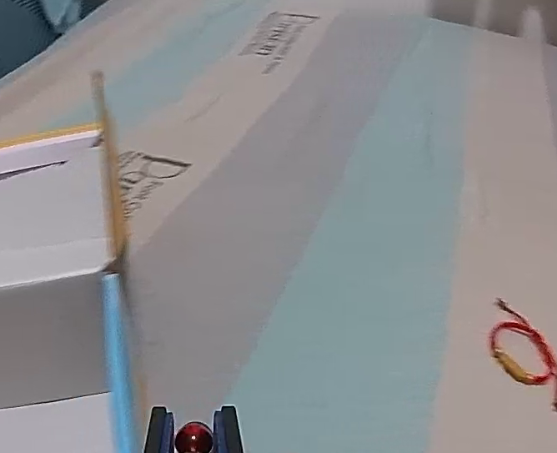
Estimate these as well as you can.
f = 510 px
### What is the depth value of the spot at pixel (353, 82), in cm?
84.1 centimetres

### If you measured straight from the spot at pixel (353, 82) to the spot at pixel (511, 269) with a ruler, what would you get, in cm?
46.1 centimetres

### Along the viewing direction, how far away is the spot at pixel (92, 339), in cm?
31.9 centimetres

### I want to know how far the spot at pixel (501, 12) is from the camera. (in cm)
105.2 centimetres

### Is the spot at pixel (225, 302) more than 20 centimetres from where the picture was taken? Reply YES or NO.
YES

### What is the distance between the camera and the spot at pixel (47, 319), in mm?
298 millimetres

